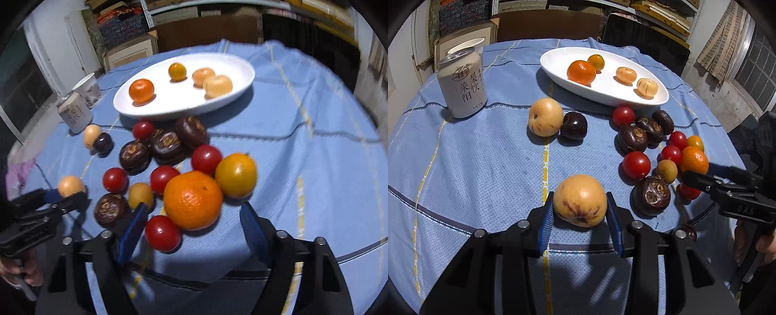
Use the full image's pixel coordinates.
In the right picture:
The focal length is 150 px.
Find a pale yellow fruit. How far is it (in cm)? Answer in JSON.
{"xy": [581, 200], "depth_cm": 9.4}
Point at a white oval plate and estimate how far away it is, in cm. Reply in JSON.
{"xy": [558, 58], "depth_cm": 26.4}
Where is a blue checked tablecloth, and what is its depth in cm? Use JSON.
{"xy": [460, 170], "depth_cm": 12.0}
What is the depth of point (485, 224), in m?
0.100
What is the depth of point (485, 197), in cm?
11.3
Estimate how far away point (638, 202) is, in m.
0.128
